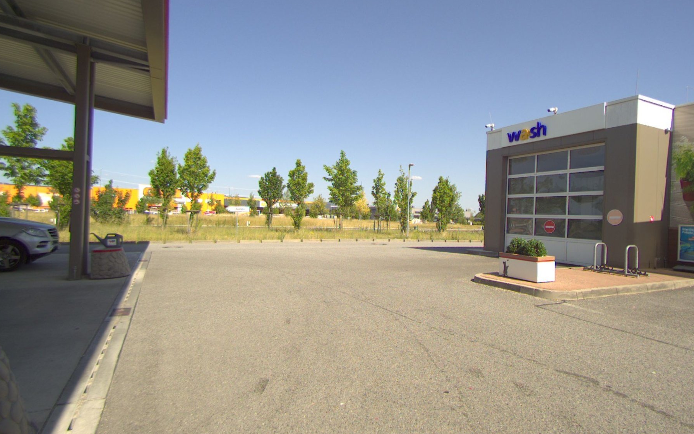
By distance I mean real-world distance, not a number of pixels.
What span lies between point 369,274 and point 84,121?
7179 millimetres

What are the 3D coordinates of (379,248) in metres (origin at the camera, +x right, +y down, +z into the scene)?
(1.33, 1.22, 15.51)

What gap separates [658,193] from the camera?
10530 mm

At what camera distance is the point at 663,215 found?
34.9 ft

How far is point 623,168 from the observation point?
10.0 meters

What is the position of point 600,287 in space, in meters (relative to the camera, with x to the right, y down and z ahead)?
(4.74, 1.27, 7.10)

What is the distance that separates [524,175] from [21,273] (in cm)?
1616

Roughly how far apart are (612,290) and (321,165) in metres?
24.8

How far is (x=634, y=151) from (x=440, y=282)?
6703mm

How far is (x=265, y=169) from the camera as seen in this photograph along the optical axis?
1294 inches

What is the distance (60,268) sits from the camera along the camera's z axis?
30.0 feet

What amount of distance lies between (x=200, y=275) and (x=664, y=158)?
12.6 m

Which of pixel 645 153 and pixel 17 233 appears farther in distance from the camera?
pixel 645 153

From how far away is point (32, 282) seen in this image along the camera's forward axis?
731 cm

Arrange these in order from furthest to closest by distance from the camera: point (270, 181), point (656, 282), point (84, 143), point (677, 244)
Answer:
point (270, 181) > point (677, 244) > point (84, 143) > point (656, 282)

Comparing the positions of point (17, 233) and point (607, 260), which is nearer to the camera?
point (17, 233)

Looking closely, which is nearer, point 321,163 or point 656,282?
point 656,282

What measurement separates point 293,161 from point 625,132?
2064 centimetres

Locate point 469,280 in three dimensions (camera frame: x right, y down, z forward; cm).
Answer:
(262, 131, 814)

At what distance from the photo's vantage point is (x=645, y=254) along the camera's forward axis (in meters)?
10.3

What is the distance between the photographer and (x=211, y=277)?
27.3 ft

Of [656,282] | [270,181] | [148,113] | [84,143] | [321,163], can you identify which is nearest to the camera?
[656,282]

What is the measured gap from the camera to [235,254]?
12402 mm
